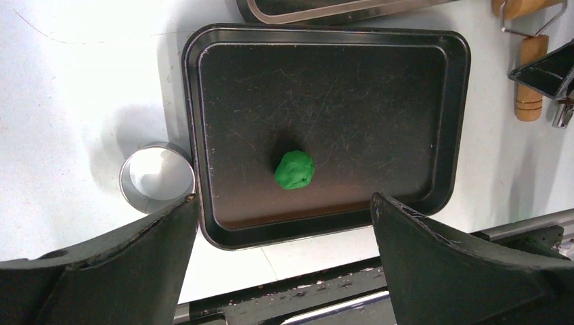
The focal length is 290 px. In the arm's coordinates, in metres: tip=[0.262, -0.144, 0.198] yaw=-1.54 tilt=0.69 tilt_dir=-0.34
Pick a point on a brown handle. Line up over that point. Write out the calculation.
Brown handle: pixel (535, 44)
Spot straight below the gripper: (238, 139)
Offset right in the picture ≈ 0.402 m
Offset up in the picture ≈ 0.113 m
Picture right, in the arm's axes = (cos(yaw), sin(yaw)) = (cos(-1.54), sin(-1.54)) = (0.031, -1.000)
Picture up, in the arm's axes = (-sin(yaw), cos(yaw)) = (1.000, 0.031)
Move = offset right × picture right + offset up × picture up = 0.402 × (0.031, -1.000) + 0.113 × (1.000, 0.031) = (0.125, -0.398) m
New position = tip + move = (0.262, -0.144) + (0.125, -0.398) = (0.387, -0.542) m
Distance to move = √(0.125² + (-0.398)²) = 0.417 m
Lined up to begin with (within 0.02 m)? 0.417 ≥ 0.02, so no
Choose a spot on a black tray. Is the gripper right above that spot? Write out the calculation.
Black tray: pixel (347, 95)
Spot straight below the gripper: (238, 139)
Offset right in the picture ≈ 0.134 m
Offset up in the picture ≈ 0.047 m
Picture right, in the arm's axes = (cos(yaw), sin(yaw)) = (cos(-1.54), sin(-1.54)) = (0.031, -1.000)
Picture up, in the arm's axes = (-sin(yaw), cos(yaw)) = (1.000, 0.031)
Move = offset right × picture right + offset up × picture up = 0.134 × (0.031, -1.000) + 0.047 × (1.000, 0.031) = (0.051, -0.133) m
New position = tip + move = (0.262, -0.144) + (0.051, -0.133) = (0.313, -0.277) m
Distance to move = √(0.051² + (-0.133)²) = 0.142 m
Lined up (within 0.02 m)? 0.142 ≥ 0.02, so no
